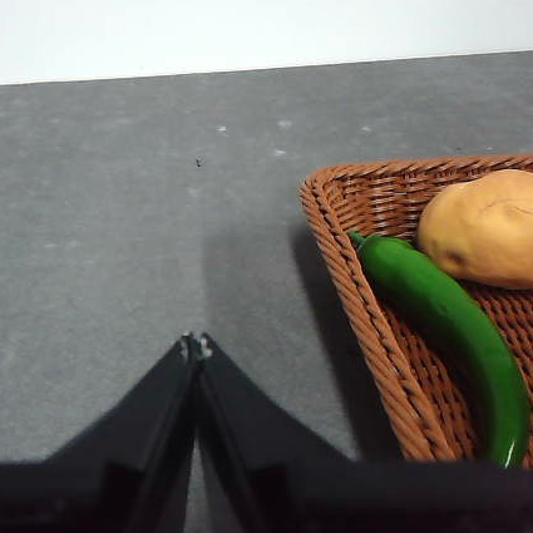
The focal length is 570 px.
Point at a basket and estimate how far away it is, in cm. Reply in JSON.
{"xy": [381, 198], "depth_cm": 36.7}
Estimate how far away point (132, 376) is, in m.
0.302
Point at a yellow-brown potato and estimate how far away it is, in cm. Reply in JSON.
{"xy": [509, 227], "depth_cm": 29.7}
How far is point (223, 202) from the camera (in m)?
0.460
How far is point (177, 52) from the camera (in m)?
0.753
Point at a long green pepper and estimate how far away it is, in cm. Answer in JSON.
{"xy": [449, 319], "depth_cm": 27.3}
